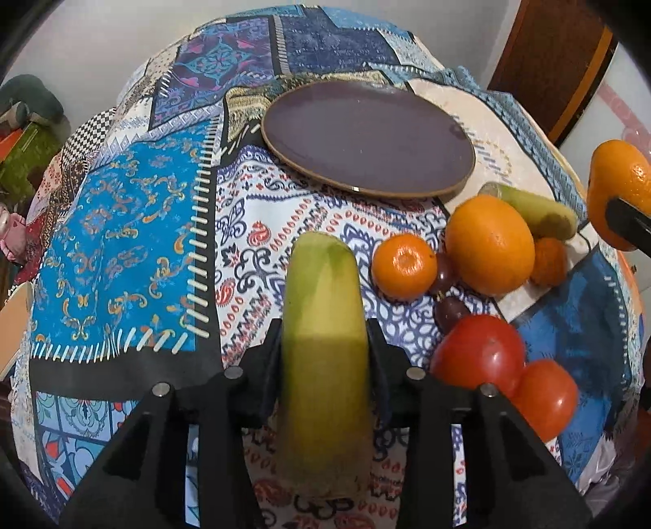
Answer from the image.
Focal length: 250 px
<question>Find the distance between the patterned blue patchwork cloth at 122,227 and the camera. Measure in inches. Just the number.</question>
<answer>5.7</answer>
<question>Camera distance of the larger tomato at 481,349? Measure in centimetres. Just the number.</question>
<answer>8.1</answer>
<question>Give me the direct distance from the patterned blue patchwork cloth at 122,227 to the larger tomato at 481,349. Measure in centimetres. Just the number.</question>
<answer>23.7</answer>
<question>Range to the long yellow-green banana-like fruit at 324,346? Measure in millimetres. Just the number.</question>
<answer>87</answer>
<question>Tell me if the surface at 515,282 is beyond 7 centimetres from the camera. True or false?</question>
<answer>True.</answer>
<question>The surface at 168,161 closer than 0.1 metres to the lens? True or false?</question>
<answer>False.</answer>
